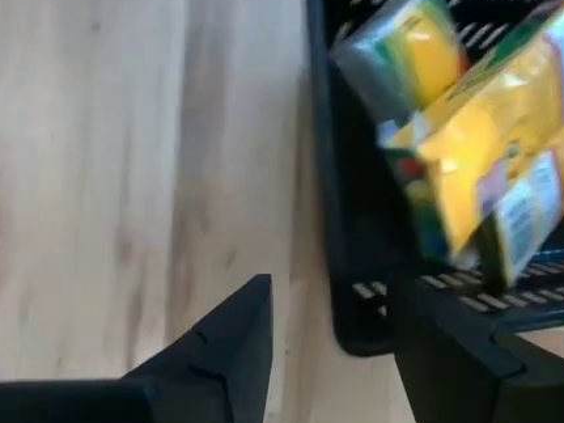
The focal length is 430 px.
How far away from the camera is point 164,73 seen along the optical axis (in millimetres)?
157

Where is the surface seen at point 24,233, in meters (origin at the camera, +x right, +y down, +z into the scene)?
(-0.087, 0.008, 0.147)

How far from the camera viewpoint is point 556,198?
0.456 ft

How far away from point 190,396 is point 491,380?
0.04m

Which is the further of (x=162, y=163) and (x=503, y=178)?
(x=162, y=163)

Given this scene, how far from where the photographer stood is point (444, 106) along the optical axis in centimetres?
11.0

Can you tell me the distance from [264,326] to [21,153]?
0.11 metres

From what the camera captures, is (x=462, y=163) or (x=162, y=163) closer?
(x=462, y=163)

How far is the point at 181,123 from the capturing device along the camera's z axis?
0.516 ft

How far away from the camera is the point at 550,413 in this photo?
4.8 centimetres

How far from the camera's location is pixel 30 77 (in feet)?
0.49

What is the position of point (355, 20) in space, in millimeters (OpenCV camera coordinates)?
(22, -57, 127)

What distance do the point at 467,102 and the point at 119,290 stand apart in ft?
0.41

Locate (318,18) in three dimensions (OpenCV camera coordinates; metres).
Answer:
(0.010, -0.051, 0.112)

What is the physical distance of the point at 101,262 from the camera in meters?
0.15

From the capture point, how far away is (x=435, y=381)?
0.08 m

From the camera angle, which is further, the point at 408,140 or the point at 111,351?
the point at 111,351

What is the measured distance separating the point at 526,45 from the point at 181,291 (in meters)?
0.14

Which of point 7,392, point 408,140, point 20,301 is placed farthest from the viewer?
point 20,301

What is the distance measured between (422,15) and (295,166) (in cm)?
6.9

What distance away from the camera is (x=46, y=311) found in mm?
146

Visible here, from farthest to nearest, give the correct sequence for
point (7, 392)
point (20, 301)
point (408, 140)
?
point (20, 301)
point (408, 140)
point (7, 392)

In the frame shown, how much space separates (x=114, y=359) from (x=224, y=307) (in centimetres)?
8.7
